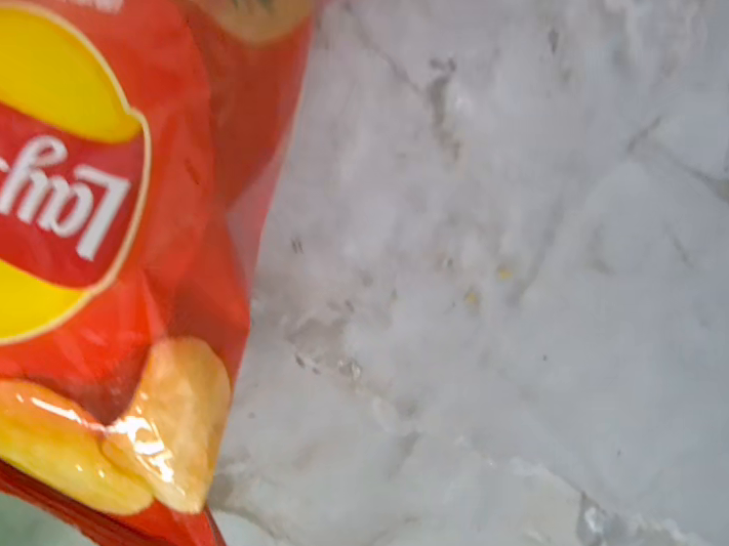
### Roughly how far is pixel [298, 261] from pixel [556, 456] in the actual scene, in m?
0.110 m

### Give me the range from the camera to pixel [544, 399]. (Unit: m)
0.271 m

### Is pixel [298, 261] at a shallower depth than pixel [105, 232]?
no

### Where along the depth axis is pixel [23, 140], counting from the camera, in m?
0.148 m

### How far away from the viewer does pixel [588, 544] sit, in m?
0.276 m

